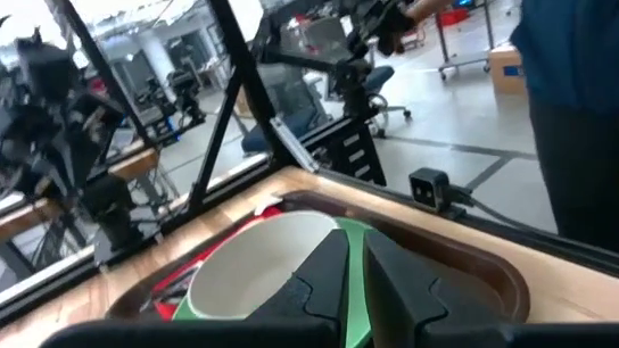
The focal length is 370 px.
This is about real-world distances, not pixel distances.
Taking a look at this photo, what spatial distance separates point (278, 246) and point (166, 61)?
4.394 meters

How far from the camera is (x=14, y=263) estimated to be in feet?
4.966

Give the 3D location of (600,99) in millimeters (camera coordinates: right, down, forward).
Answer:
(450, -115, 548)

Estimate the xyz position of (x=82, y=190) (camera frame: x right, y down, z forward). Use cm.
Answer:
(-39.0, 2.9, 64.7)

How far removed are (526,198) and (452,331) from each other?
6.433 ft

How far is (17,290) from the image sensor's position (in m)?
0.701

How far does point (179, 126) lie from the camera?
2.095 meters

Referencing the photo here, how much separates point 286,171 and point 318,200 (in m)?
0.242

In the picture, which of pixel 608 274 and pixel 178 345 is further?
pixel 608 274

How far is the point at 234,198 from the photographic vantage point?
790 mm

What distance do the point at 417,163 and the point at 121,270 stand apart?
83.42 inches

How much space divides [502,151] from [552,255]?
209.1 centimetres

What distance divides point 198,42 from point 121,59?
0.856 meters

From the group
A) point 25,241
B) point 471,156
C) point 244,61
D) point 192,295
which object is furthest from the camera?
point 471,156

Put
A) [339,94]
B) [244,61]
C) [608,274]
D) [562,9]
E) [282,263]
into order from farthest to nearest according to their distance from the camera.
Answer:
1. [339,94]
2. [244,61]
3. [562,9]
4. [282,263]
5. [608,274]

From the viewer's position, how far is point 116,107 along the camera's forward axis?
0.550 meters

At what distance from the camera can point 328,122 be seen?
3.093ft

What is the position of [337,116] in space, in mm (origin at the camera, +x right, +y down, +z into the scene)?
(75, -152, 981)

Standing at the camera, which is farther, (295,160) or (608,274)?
(295,160)

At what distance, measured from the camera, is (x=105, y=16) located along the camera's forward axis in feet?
13.179

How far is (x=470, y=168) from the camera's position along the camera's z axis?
85.33 inches

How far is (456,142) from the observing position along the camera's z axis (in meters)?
2.547
